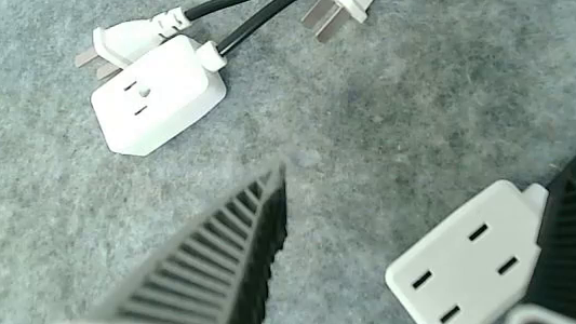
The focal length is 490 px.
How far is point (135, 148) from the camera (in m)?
0.19
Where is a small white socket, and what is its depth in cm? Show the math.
Position in the image: (159, 95)
Opposite edges: (102, 133), (219, 55)
Apparent size = sqrt((219 - 102)**2 + (133 - 55)**2) = 141 px
Real size ~ 5.5 cm
Distance = focal length * real size / apparent size = 490 * 5.5 / 141 = 19.1 cm
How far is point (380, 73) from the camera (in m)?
0.18
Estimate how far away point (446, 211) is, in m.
0.16
